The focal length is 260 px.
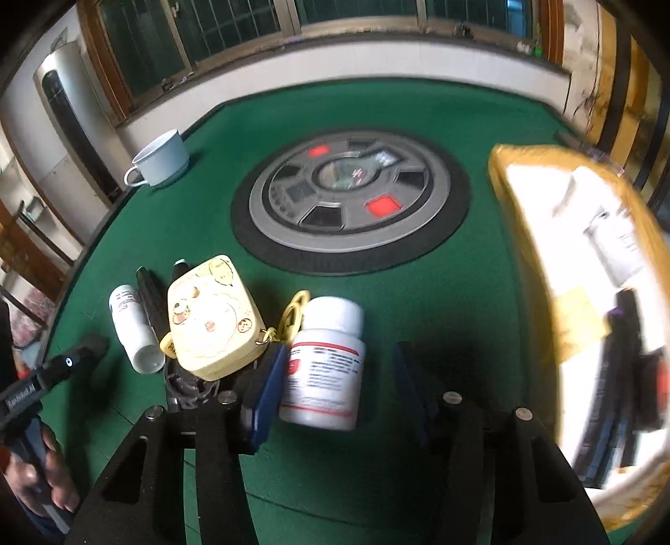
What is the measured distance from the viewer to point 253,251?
0.628ft

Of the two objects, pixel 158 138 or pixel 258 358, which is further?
pixel 158 138

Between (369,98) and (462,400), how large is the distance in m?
0.458

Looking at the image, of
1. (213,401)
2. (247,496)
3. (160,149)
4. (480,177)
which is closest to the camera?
(213,401)

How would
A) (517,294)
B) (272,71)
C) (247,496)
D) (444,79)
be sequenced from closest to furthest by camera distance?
(247,496) → (517,294) → (444,79) → (272,71)

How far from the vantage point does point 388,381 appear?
127 mm

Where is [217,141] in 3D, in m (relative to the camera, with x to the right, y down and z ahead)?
(-0.203, -0.241, 0.357)

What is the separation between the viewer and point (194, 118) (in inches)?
43.57

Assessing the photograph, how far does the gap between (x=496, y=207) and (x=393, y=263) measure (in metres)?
0.112

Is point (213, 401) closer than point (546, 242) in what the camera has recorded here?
Yes

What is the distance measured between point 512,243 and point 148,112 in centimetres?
188.7

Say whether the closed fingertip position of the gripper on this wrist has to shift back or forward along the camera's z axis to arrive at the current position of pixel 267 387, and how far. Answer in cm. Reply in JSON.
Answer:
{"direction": "back", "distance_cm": 4.6}

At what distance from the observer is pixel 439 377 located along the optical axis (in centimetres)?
12.3

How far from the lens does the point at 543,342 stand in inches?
3.76

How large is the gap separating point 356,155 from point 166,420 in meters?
0.267

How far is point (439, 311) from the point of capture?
0.143 metres

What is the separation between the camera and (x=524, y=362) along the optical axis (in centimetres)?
11.5

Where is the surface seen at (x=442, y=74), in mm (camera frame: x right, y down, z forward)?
(485, -953, 808)

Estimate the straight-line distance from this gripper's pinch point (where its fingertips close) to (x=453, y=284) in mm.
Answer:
84

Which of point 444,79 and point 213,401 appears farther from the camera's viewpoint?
point 444,79

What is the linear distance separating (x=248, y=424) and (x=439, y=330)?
11.1 centimetres

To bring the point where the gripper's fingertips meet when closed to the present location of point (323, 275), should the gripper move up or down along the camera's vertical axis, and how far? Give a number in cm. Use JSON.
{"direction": "up", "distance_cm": 4.2}

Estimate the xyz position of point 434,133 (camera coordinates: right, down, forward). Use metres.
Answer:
(0.120, -0.184, 0.261)

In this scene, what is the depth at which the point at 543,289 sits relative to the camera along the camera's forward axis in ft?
0.329

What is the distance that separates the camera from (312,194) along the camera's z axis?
21.7cm

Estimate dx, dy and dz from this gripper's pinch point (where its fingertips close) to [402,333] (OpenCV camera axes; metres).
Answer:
(0.036, -0.009, 0.011)

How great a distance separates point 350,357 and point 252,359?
0.044 m
